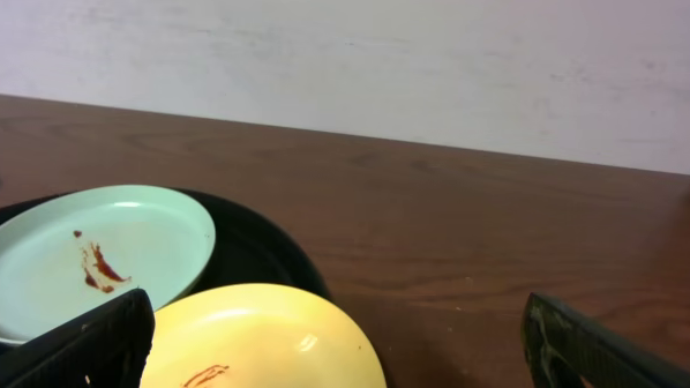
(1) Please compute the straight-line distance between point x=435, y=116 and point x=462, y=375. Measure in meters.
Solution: 0.418 m
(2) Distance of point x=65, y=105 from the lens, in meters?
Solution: 0.577 m
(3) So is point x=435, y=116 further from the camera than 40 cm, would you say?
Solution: Yes
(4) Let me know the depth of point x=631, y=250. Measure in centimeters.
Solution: 43.1 cm
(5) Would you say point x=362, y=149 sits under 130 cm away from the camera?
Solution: Yes
